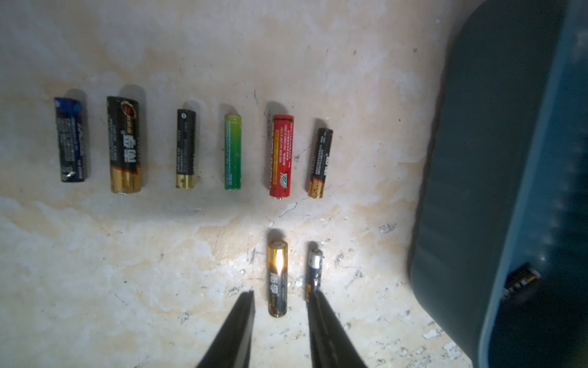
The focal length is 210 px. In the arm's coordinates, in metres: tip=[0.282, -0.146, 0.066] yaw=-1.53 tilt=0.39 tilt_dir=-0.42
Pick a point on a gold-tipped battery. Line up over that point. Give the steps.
Gold-tipped battery: at (277, 270)
Going straight down, the gripper lands at: (275, 257)
Offset right in the image: about 0.002 m
Offset up in the image: about -0.009 m
Image right, in the arm's axes = (cos(yaw), sin(yaw)) = (cos(-1.53), sin(-1.53)) = (0.041, -0.999)
Image up, in the arm's axes = (-sin(yaw), cos(yaw)) = (0.999, 0.041)
Move = offset right * image right + offset up * image up = 0.002 * (0.041, -0.999) + (-0.009) * (0.999, 0.041) = (-0.009, -0.002) m
New position = tip + move = (0.282, -0.146) + (-0.009, -0.002) = (0.273, -0.148) m
Length of the move = sqrt((-0.009)^2 + (-0.002)^2) = 0.009 m
Lined up already (within 0.02 m)? 0.009 < 0.02, so yes
